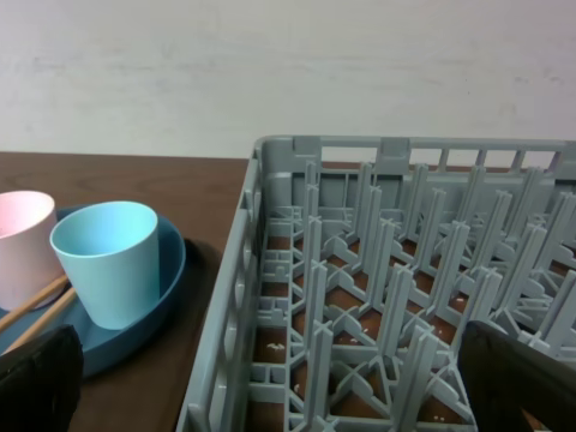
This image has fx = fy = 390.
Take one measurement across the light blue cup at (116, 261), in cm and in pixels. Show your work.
Actual size ≈ 6.6 cm
Edges: (72, 283), (157, 241)
Apparent size = √((157 − 72)² + (283 − 241)²) = 95 px
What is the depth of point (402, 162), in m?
0.326
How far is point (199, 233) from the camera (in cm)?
44.0
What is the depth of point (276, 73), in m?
0.551
